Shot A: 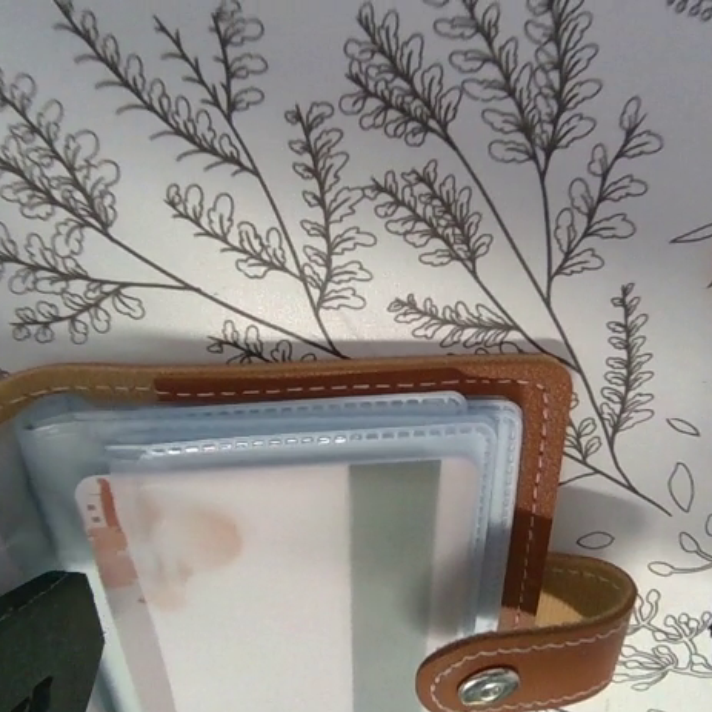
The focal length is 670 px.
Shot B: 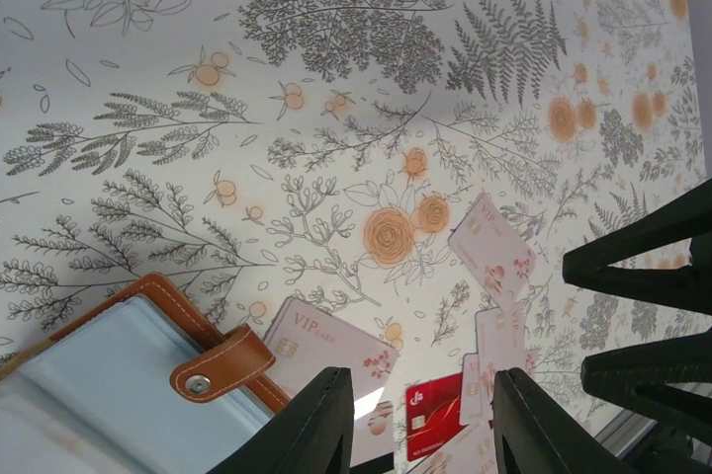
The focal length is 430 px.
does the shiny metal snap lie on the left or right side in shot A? right
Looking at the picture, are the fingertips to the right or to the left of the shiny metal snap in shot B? right
